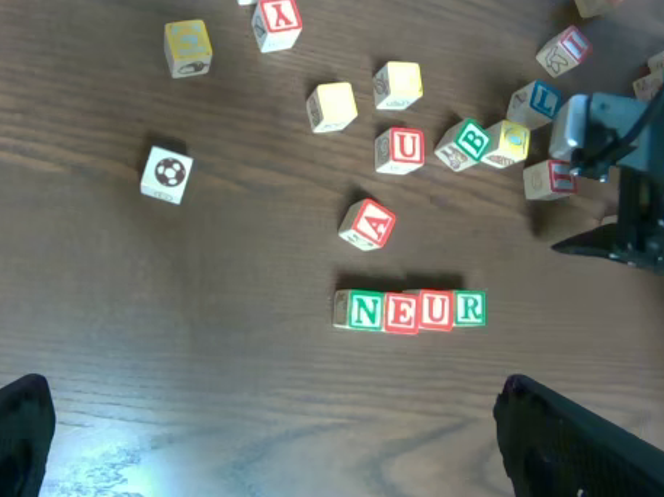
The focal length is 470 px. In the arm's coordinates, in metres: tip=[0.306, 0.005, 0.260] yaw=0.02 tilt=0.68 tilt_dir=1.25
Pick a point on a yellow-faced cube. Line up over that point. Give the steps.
Yellow-faced cube: at (188, 47)
Where the gripper would land: (175, 343)
Gap right in the picture ≈ -0.003 m
Gap up in the picture ≈ 0.218 m
Picture right, in the arm's axes = (cos(yaw), sin(yaw)) = (cos(0.02), sin(0.02)) = (1.000, 0.020)
Picture up, in the arm's axes = (-sin(yaw), cos(yaw)) = (-0.020, 1.000)
Move = gap right × picture right + gap up × picture up = -0.003 × (1.000, 0.020) + 0.218 × (-0.020, 1.000) = (-0.007, 0.218) m
New position = tip + move = (0.306, 0.005) + (-0.007, 0.218) = (0.299, 0.223) m
Length of the move = √((-0.007)² + 0.218²) = 0.218 m
Lined up already (within 0.02 m)? 0.218 ≥ 0.02, so no
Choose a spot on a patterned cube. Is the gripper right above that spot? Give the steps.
Patterned cube: at (401, 141)
Where the gripper would land: (175, 343)
Gap right in the picture ≈ 0.172 m
Gap up in the picture ≈ 0.162 m
Picture right, in the arm's axes = (cos(yaw), sin(yaw)) = (cos(0.02), sin(0.02)) = (1.000, 0.020)
Picture up, in the arm's axes = (-sin(yaw), cos(yaw)) = (-0.020, 1.000)
Move = gap right × picture right + gap up × picture up = 0.172 × (1.000, 0.020) + 0.162 × (-0.020, 1.000) = (0.169, 0.165) m
New position = tip + move = (0.306, 0.005) + (0.169, 0.165) = (0.475, 0.170) m
Length of the move = √(0.169² + 0.165²) = 0.236 m
Lined up (within 0.02 m)? 0.236 ≥ 0.02, so no
